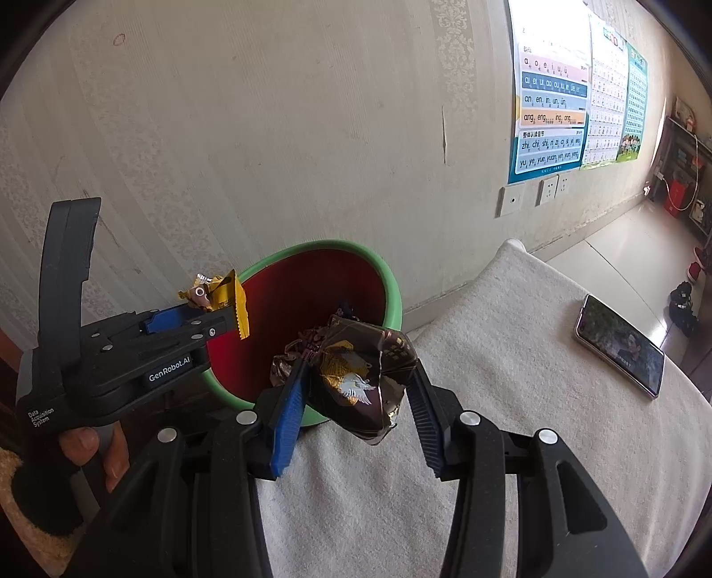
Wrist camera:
Prompt: Is the crumpled dark brown wrapper at (361,378) in excess of 2 inches from the lens?
Response: Yes

Prompt: How big is the depth gap between the spot at pixel (358,174) and the spot at pixel (256,174)?
Response: Roughly 2.4 inches

Prompt: please estimate depth for the white tablecloth at (512,365)
Response: Roughly 9.3 inches

Prompt: Guess how far the spot at pixel (406,417) is from the lens.
Response: Roughly 9.1 inches

Prompt: What's the camera's distance to the spot at pixel (313,181)?
Response: Roughly 15.7 inches

Prompt: Estimate how far from the lens the spot at pixel (434,104) is.
Response: Roughly 14.1 inches

Prompt: nearer the camera? the spot at pixel (192,292) or the spot at pixel (219,218)
Response: The spot at pixel (192,292)

